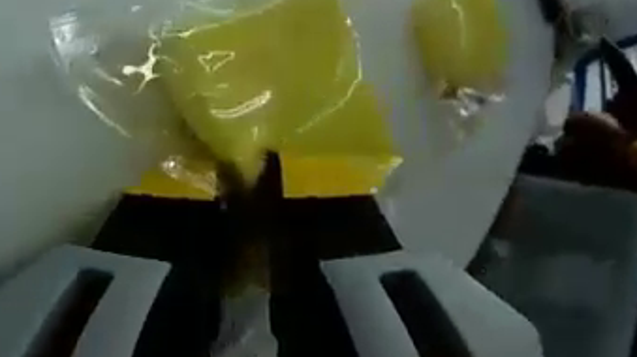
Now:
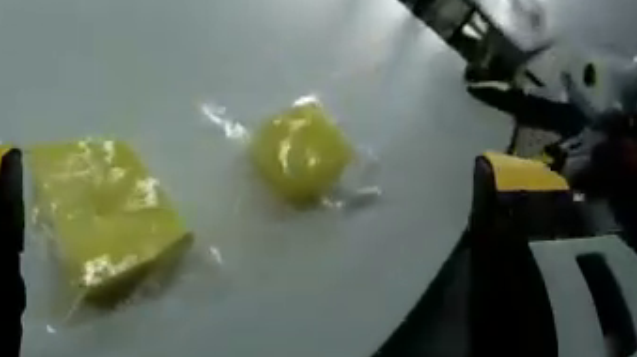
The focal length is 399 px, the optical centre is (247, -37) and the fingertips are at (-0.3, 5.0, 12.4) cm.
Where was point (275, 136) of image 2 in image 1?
out of view
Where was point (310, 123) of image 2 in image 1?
out of view
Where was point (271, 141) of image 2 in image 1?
[443, 2]
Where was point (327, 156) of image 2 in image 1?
[489, 42]
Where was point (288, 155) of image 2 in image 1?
[463, 26]
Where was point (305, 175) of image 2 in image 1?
[473, 57]
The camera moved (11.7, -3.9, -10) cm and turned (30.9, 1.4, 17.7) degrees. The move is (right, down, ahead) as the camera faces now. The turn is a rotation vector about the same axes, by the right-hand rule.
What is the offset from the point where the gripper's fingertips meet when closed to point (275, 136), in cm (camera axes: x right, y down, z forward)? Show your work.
Match in image 1: out of view, so can't triangulate
Estimated depth ≈ 27.7 cm
Right of the camera ≈ 2.1 cm
Down from the camera ≈ 12.8 cm
Offset = (right, down, depth) − fingertips = (2.1, 12.8, 27.7) − (-0.3, 5.0, 12.4) = (2.4, 7.8, 15.3) cm
Would the fingertips close on that exact spot? no
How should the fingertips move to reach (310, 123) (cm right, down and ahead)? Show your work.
Match in image 1: out of view, so can't triangulate
Estimated depth ≈ 29.6 cm
Right of the camera ≈ 5.1 cm
Down from the camera ≈ 12.6 cm
Offset = (right, down, depth) − fingertips = (5.1, 12.6, 29.6) − (-0.3, 5.0, 12.4) = (5.4, 7.6, 17.2) cm
Would the fingertips close on that exact spot? no
